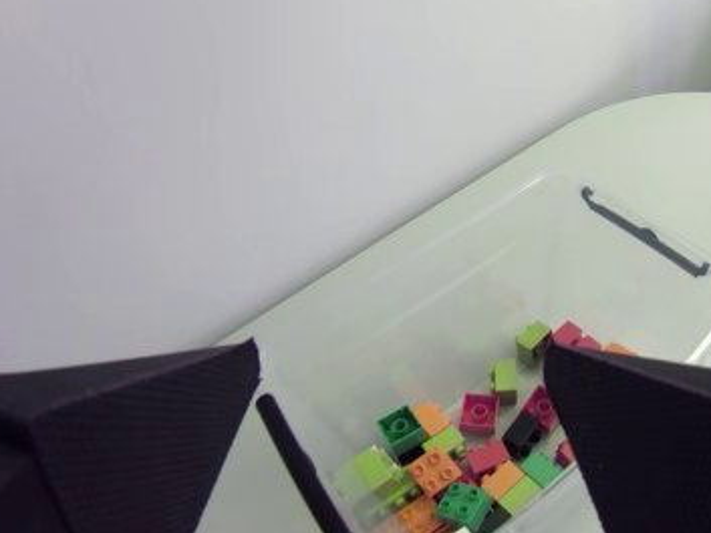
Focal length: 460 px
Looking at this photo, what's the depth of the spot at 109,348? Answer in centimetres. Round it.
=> about 49cm
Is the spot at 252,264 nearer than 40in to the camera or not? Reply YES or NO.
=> YES
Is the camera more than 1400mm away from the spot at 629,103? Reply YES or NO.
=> NO
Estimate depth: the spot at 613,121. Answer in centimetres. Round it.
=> about 65cm
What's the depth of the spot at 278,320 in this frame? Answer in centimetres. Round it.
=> about 55cm
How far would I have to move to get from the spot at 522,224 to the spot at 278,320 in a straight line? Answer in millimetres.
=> about 321mm
